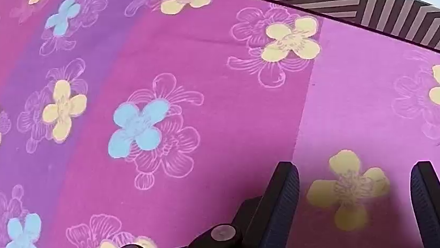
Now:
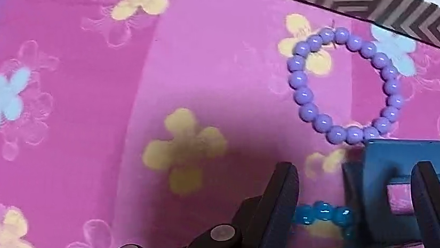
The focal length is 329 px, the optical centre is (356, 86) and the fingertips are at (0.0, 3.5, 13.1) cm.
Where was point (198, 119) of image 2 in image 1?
[362, 160]
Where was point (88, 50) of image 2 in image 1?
[238, 89]
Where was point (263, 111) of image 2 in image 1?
[420, 155]
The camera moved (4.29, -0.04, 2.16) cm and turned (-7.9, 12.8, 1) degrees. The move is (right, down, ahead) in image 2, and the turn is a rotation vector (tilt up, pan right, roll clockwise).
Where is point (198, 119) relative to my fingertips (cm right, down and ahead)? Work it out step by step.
Same point in image 1: (362, 160)
Lens distortion: too large to triangulate
Depth by eye ≈ 14.7 cm
Right of the camera ≈ -7.7 cm
Down from the camera ≈ 1.6 cm
From the fingertips = (right, down, depth) − fingertips = (-7.7, 1.6, 14.7) − (0.0, 3.5, 13.1) = (-7.7, -1.9, 1.6) cm
Between the fingers? no
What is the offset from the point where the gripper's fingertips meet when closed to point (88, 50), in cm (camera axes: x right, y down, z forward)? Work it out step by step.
Same point in image 1: (238, 89)
Lens distortion: too large to triangulate
Depth by eye ≈ 13.5 cm
Right of the camera ≈ -14.7 cm
Down from the camera ≈ -2.0 cm
From the fingertips = (right, down, depth) − fingertips = (-14.7, -2.0, 13.5) − (0.0, 3.5, 13.1) = (-14.7, -5.5, 0.4) cm
Between the fingers? no
